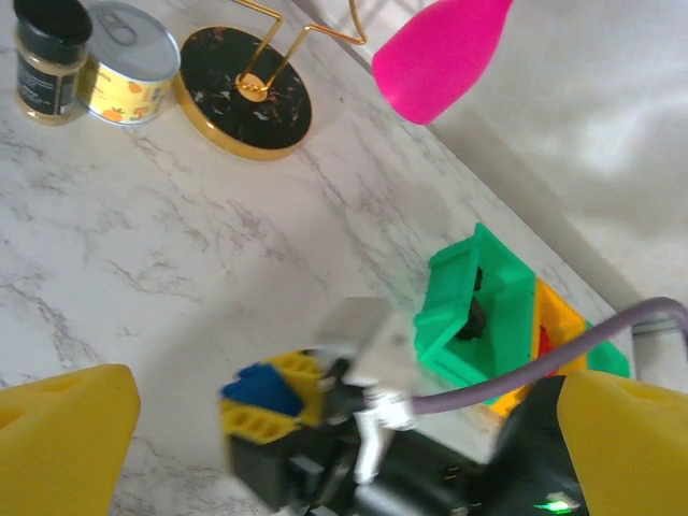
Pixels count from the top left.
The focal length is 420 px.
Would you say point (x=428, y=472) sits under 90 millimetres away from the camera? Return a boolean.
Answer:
False
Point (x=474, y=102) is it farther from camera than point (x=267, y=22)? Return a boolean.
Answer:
True
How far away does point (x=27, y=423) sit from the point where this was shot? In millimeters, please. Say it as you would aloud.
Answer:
Sixty-five millimetres
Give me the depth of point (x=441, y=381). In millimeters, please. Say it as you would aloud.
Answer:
Four hundred ninety-nine millimetres
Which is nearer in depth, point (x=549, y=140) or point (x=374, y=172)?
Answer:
Point (x=374, y=172)
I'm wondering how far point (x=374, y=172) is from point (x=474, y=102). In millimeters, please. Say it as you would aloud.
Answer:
Two hundred ten millimetres
